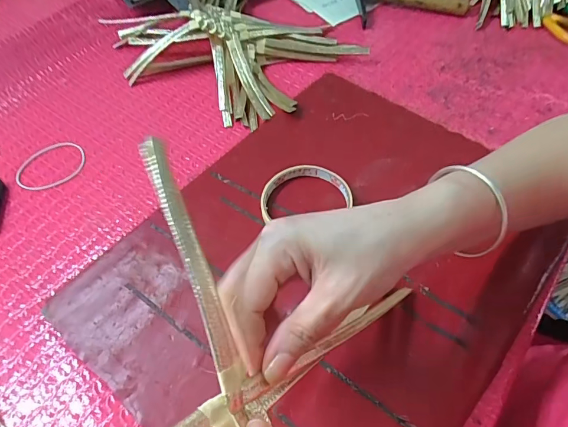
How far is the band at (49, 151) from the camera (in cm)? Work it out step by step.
Edge pixels: (16, 183), (85, 151)
Real size ≈ 8.2 cm
Size in pixels = √((85 − 16)² + (183 − 151)²) = 76 px
Focal length ≈ 400 px
Distance = focal length × real size / size in pixels = 400 × 8.2 / 76 = 43.2 cm
